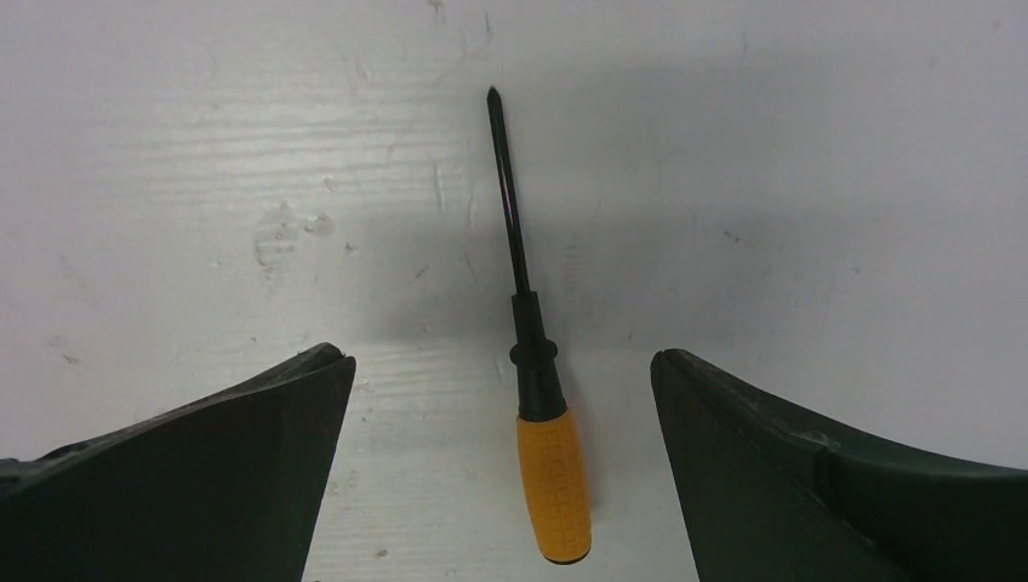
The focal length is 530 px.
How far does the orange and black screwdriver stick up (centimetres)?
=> 2.2 cm
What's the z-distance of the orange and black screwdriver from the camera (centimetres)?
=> 17.5 cm
